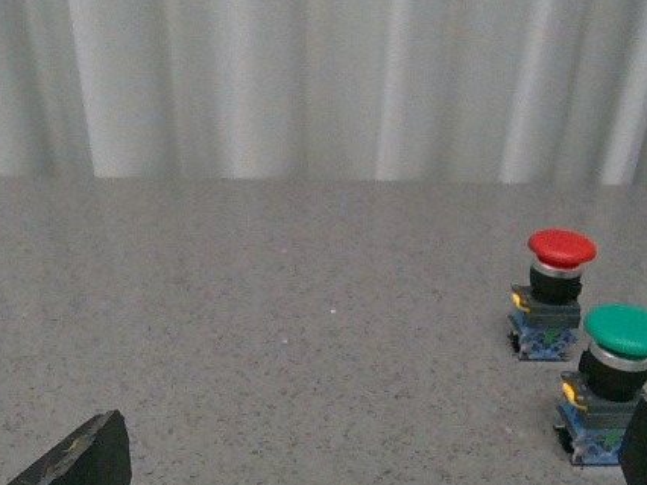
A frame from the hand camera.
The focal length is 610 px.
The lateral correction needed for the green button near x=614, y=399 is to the right.
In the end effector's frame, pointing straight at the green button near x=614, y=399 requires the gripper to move down.
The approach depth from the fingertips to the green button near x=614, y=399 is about 15 centimetres.
